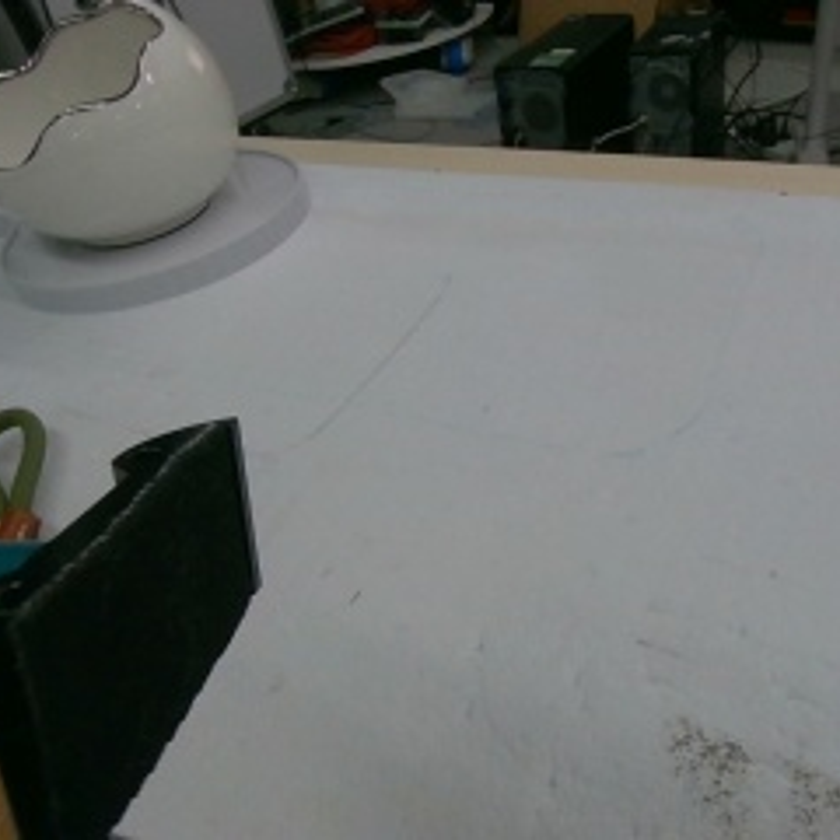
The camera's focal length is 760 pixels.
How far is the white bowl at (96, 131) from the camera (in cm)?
37.0
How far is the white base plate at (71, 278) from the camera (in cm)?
38.7
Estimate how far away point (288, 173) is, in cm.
44.9
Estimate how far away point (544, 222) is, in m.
0.39
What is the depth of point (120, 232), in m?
0.38
